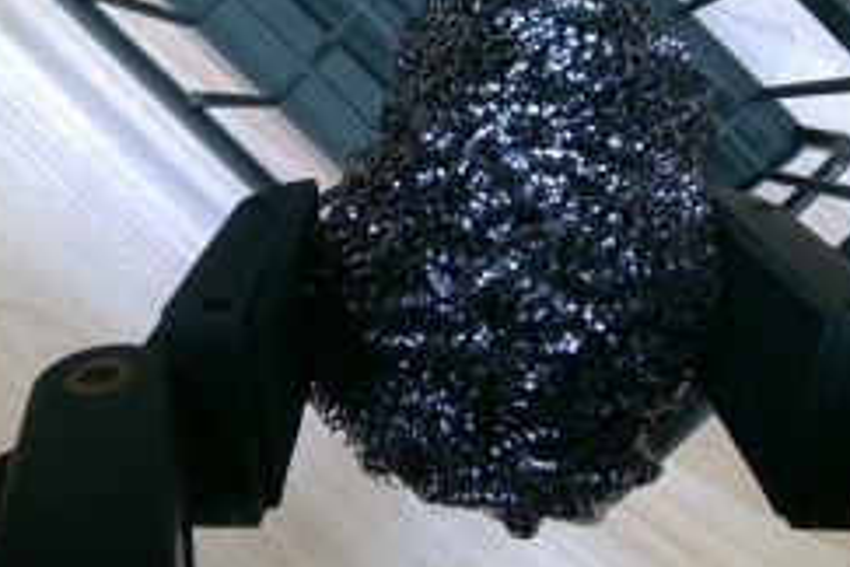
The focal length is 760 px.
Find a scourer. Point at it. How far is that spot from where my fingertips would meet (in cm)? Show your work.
Where the fingertips would meet: at (499, 271), depth ≈ 11.2 cm
Scourer: at (515, 278), depth ≈ 7.7 cm
Ahead = object depth - fingertip depth = 7.7 - 11.2 = -3.5 cm
Right of the fingertips ≈ -0.1 cm
Down from the fingertips ≈ -0.2 cm
Straight-line distance = sqrt(ahead^2 + right^2 + down^2) = sqrt((-3.5)^2 + (-0.1)^2 + (-0.2)^2) = 3.5 cm
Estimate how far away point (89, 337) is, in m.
0.240
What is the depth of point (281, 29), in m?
0.207
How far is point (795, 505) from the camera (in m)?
0.079
